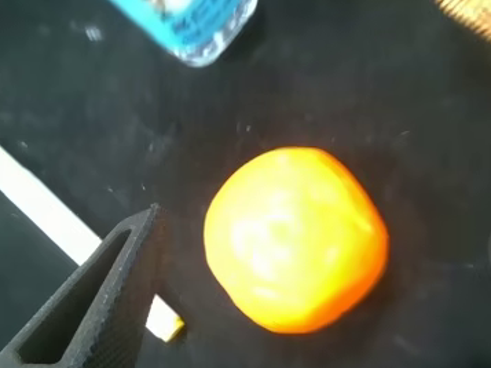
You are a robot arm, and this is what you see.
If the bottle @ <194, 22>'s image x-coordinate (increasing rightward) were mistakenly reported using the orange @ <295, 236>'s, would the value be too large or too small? too large
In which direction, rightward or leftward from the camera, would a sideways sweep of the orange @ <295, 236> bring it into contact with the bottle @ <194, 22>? leftward
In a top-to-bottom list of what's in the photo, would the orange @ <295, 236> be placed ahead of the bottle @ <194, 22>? no
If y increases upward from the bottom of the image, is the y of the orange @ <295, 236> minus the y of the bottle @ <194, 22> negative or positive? negative
